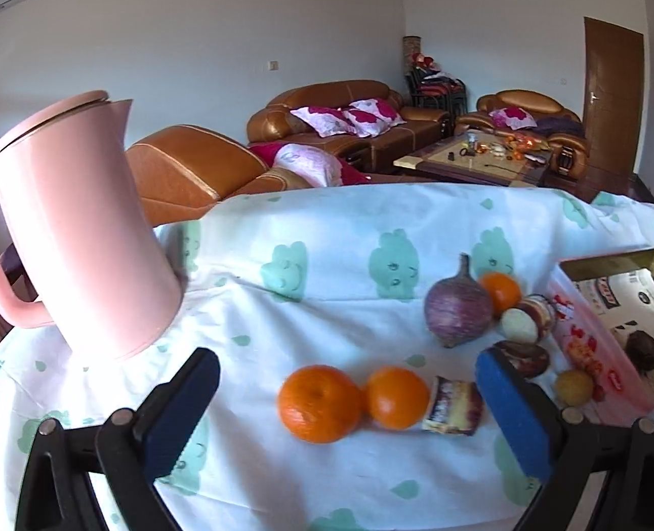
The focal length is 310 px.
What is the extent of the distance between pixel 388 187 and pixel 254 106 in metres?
2.542

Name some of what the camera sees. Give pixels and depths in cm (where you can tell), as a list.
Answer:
- purple round fruit (458,309): 18.9 cm
- small jar (452,407): 14.2 cm
- pink kettle (72,230)

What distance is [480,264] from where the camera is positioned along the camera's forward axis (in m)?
0.256

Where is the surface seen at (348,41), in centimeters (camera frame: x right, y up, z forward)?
(20.4, 256.1, 286.0)

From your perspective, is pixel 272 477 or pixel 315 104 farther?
pixel 315 104

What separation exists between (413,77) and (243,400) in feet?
14.261

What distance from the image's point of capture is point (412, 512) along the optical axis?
0.117 metres

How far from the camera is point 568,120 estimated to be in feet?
7.891

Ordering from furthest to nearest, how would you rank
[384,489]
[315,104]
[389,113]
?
[389,113]
[315,104]
[384,489]

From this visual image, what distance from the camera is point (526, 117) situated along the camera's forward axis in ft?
8.643

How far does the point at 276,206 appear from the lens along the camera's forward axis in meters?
0.302

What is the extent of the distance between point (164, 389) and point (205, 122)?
2.499 metres

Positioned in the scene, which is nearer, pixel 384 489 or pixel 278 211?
pixel 384 489

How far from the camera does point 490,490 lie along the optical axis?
116mm

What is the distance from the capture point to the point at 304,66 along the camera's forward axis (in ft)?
8.504

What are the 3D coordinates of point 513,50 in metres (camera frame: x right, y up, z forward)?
(2.393, 2.830, 2.770)

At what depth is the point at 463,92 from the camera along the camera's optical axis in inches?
136.89

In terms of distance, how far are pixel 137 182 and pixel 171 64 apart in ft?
3.881
